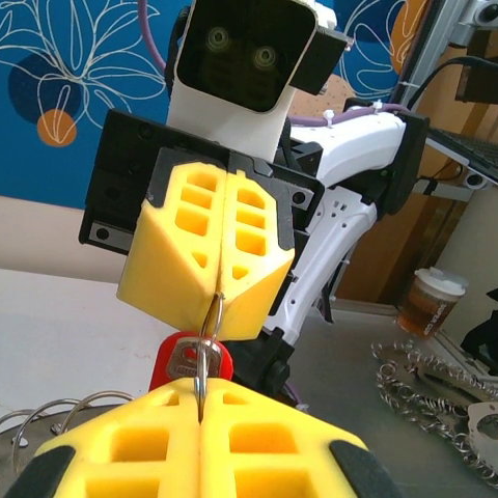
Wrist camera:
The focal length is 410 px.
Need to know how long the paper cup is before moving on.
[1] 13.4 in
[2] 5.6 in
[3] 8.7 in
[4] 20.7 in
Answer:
2
